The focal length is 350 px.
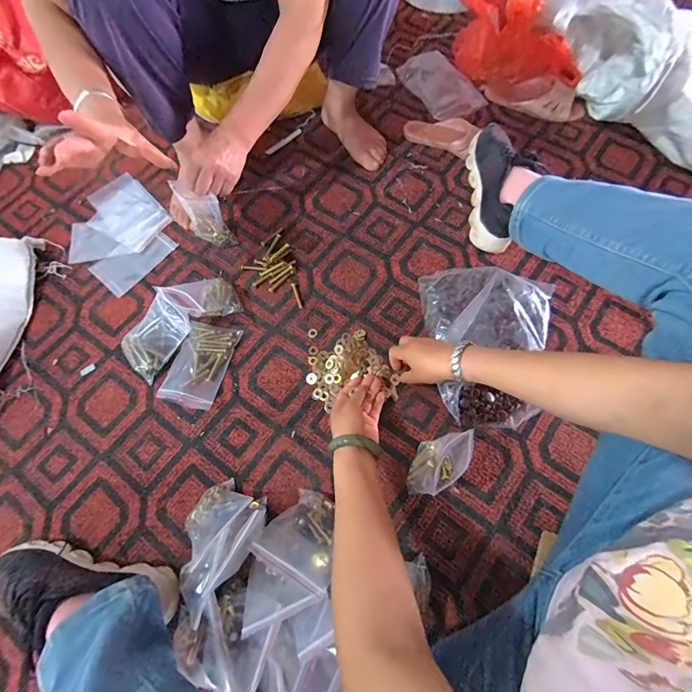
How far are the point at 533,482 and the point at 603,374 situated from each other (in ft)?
0.833

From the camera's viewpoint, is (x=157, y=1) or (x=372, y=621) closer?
(x=372, y=621)

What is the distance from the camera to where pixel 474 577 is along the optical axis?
1.606ft

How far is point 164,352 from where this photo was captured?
1.952 feet

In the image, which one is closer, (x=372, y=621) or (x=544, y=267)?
(x=372, y=621)

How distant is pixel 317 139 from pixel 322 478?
70.2cm

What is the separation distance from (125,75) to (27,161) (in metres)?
0.482

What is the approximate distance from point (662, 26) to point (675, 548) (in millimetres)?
798

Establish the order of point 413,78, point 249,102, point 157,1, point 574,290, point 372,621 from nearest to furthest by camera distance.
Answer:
point 372,621, point 157,1, point 249,102, point 574,290, point 413,78

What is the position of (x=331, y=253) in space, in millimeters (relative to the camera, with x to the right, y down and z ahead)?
(-28, -178, 679)

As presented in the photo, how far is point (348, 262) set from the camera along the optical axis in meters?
0.671

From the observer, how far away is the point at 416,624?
29.9cm

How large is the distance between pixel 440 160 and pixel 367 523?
0.714 meters

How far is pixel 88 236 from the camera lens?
28.01 inches

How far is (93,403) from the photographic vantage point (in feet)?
1.976

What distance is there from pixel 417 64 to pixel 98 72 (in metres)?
0.623

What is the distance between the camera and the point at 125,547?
51.6cm

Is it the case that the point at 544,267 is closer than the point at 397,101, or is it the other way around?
the point at 544,267

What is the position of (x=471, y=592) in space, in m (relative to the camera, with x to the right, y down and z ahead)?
(0.172, 0.337, 0.482)

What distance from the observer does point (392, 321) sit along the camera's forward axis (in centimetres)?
62.5

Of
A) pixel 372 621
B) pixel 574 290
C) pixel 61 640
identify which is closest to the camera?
pixel 372 621

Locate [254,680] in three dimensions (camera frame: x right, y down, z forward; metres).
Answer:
(-0.108, 0.393, 0.414)

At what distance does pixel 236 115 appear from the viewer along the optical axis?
564 millimetres
